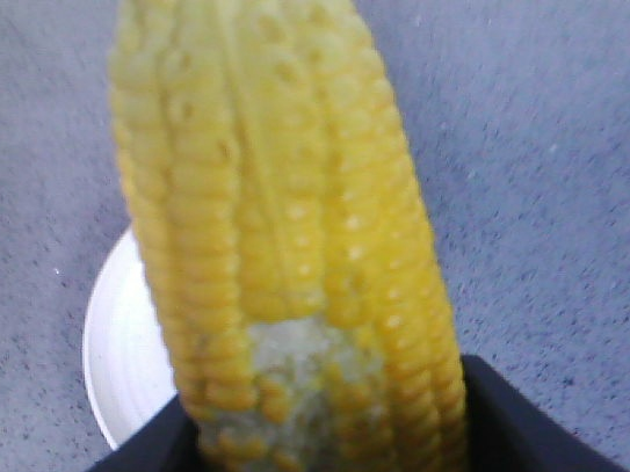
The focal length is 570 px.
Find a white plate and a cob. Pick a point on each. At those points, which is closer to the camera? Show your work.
White plate: at (124, 354), depth ≈ 32.6 cm
Cob: at (268, 182), depth ≈ 7.7 cm
Compare the depths: 7.7 < 32.6
Answer: cob
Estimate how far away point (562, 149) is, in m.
0.358
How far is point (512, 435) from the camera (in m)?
0.084
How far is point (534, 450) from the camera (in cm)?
7.9
